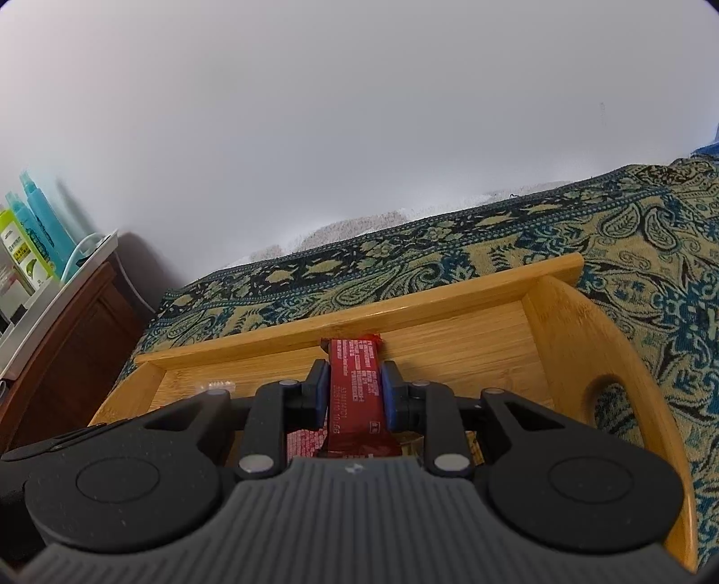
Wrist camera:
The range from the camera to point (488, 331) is 17.5 cm.
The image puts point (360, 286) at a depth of 27.1 cm.
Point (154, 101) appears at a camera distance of 31.4 cm.
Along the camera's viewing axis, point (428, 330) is 19.3 cm out.
